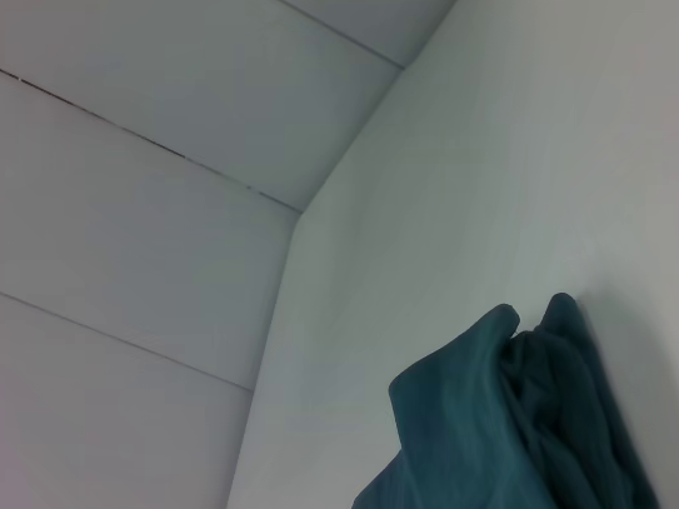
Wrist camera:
Operator: Which has more distance from the camera: the spot at (183, 467) or the spot at (180, 150)?
Robot: The spot at (180, 150).
Operator: Could you estimate how far the spot at (179, 347) is from the camera?
Robot: 114.3 cm.
Operator: What's the range from the camera to the spot at (468, 93)?
Robot: 82.9 cm.
Operator: Tell me if the spot at (151, 332) is nearer to the camera than 81 cm.
Robot: No.
Operator: What depth would a depth sensor at the camera report for the spot at (263, 176)?
Robot: 133.4 cm.
Operator: In three-dimensional space, how far apart are the spot at (183, 467) and the spot at (275, 95)?
Robot: 58.1 cm.
